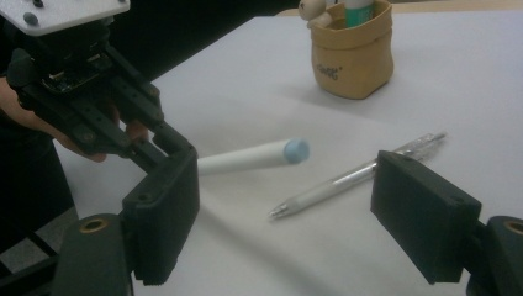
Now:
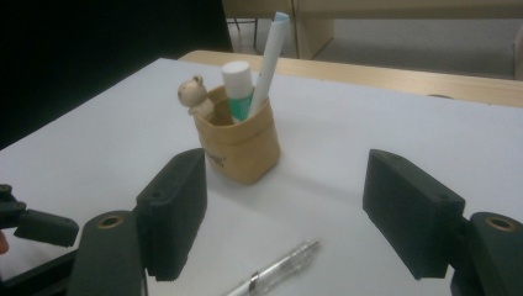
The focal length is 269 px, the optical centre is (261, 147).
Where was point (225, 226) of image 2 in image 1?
[338, 130]
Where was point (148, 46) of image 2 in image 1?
[236, 20]
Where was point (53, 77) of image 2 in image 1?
[160, 49]
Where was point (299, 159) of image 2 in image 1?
[412, 78]
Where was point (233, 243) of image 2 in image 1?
[349, 142]
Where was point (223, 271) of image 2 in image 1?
[341, 161]
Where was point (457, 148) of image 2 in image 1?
out of view
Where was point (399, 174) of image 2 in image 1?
on the gripper
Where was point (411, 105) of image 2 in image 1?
out of view
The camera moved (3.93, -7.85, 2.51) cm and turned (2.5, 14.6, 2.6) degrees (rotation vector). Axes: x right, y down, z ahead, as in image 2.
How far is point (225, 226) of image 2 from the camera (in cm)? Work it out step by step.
Same point in image 1: (338, 130)
Lens distortion: small
With the camera's turn undone = (338, 130) rotated by (-2.5, -14.6, -2.6) degrees = (267, 140)
Parallax in y = 140 - 226 = -86 px
Pixels from centre = 140 - 147 = -7 px
Depth = (focal length * move down - pixels from centre * move ahead) / parallax = (269 * (-7.85) - (-7) * 2.51) / (-86) = (-2111.65 - (-17.57)) / (-86) = -2094.08 / (-86) = 24.3 cm
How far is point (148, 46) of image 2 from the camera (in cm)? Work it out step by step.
Same point in image 1: (236, 20)
Lens distortion: small
With the camera's turn undone = (236, 20) rotated by (-2.5, -14.6, -2.6) degrees = (159, 30)
Parallax in y = 30 - 46 = -16 px
Pixels from centre = 30 - 147 = -117 px
Depth = (focal length * move down - pixels from centre * move ahead) / parallax = (269 * (-7.85) - (-117) * 2.51) / (-16) = (-2111.65 - (-293.67)) / (-16) = -1817.98 / (-16) = 113.6 cm
